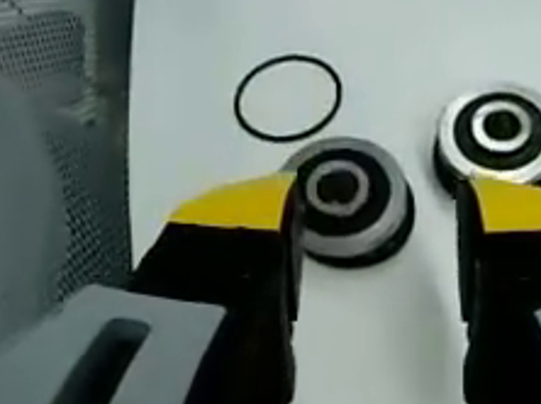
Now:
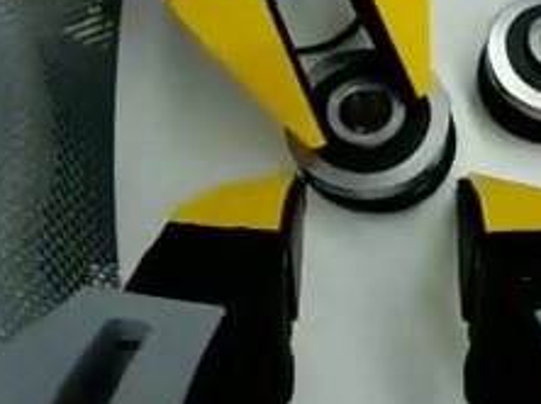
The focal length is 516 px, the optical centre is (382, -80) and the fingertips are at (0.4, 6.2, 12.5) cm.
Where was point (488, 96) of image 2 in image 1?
[442, 173]
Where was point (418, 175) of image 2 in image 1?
[385, 236]
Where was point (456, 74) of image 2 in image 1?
[415, 158]
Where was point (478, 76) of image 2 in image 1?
[433, 159]
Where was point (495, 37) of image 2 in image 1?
[446, 125]
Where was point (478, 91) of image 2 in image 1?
[434, 171]
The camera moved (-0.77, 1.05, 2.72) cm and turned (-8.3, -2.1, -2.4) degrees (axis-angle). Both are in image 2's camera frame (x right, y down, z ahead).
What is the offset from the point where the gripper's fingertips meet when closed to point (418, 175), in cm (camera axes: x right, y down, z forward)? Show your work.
Match in image 1: (385, 236)
Lens distortion: too large to triangulate
Estimated depth ~ 11.0 cm
Right of the camera ~ 0.8 cm
Down from the camera ~ 6.0 cm
From the fingertips = (right, down, depth) - fingertips = (0.8, 6.0, 11.0) - (0.4, 6.2, 12.5) = (0.4, -0.2, -1.5) cm
Would closing now pinch that exact spot? yes
